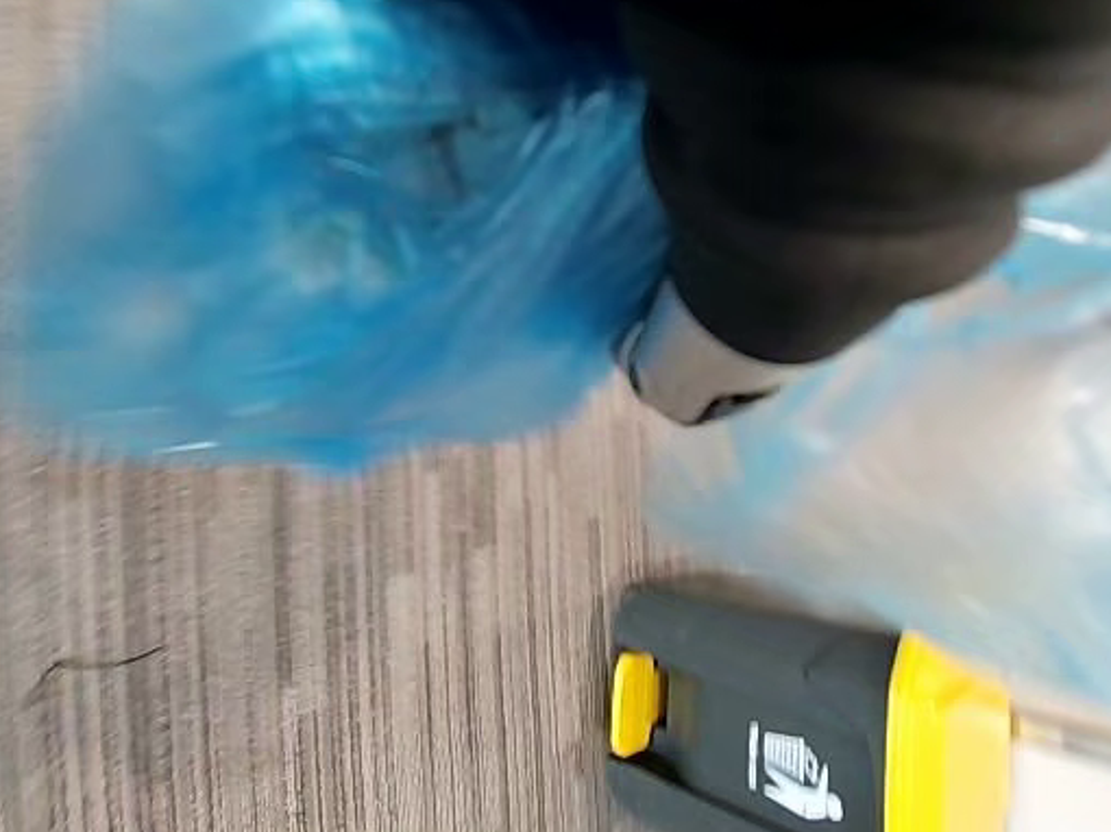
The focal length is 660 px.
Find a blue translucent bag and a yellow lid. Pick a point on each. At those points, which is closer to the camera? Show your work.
Blue translucent bag: at (340, 223), depth ≈ 8.9 cm
Yellow lid: at (637, 702), depth ≈ 85.2 cm
Depths: 8.9 < 85.2
Closer to the camera: blue translucent bag
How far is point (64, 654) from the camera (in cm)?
47.0
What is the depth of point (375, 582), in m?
0.664
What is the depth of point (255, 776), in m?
0.567
